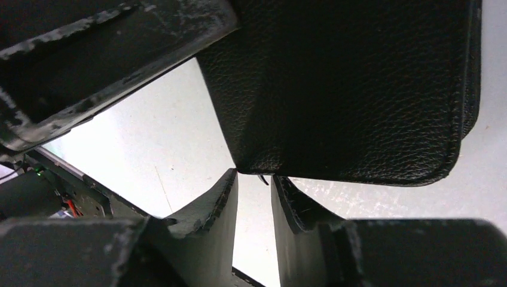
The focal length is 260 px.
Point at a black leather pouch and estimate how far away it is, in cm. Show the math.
Position in the image: (342, 79)
Edges: (210, 92), (479, 92)
Size in the image = 479 - 210 = 269 px
Real size: about 11.2 cm
Depth = focal length * real size / size in the image = 260 * 11.2 / 269 = 10.8 cm
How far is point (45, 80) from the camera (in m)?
0.084
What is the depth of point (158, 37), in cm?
9.6
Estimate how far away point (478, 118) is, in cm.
10.0
